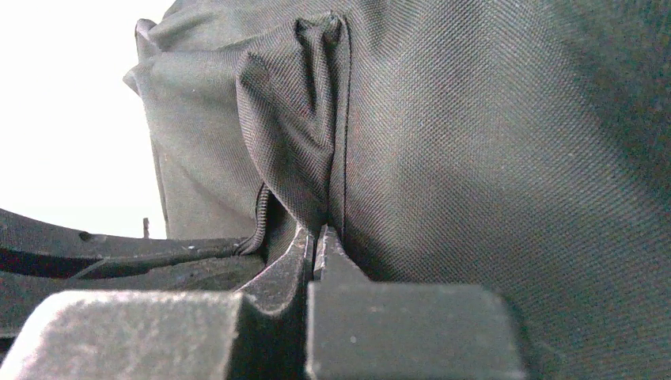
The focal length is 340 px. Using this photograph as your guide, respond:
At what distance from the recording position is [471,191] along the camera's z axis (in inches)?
4.53

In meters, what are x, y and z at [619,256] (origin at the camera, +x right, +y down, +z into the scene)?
(0.081, 0.018, 0.097)

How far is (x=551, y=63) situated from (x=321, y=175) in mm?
90

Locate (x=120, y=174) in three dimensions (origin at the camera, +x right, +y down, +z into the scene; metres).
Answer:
(-0.413, -0.036, 0.652)

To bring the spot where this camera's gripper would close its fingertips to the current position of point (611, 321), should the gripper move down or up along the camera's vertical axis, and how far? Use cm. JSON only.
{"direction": "down", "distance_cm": 2.0}

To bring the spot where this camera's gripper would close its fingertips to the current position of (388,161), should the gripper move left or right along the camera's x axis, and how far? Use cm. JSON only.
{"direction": "right", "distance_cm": 2.7}

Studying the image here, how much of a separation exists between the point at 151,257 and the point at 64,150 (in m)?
0.584

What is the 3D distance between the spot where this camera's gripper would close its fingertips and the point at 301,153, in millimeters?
36

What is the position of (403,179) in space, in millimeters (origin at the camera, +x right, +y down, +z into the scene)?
(25, -5, 125)

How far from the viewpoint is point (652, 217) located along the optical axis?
9.3 centimetres

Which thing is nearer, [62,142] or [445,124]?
[445,124]

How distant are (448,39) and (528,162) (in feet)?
0.159

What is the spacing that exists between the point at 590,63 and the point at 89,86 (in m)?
0.685

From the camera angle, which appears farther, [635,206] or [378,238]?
[378,238]

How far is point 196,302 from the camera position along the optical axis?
0.107ft

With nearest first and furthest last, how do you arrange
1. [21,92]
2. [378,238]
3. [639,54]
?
[639,54], [378,238], [21,92]

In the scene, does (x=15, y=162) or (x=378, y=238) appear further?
(x=15, y=162)

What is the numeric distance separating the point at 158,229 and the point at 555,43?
0.753 meters

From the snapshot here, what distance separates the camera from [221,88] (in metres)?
0.171

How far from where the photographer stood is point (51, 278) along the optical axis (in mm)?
121

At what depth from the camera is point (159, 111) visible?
212mm

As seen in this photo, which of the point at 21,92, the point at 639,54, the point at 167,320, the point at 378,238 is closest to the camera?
the point at 167,320

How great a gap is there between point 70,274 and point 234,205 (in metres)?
0.078

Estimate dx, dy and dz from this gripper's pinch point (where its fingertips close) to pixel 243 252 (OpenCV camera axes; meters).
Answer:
(-0.040, 0.013, 0.027)

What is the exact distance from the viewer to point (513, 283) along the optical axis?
11.2cm

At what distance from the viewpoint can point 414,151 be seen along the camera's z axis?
0.122 m

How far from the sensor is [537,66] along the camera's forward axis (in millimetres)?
102
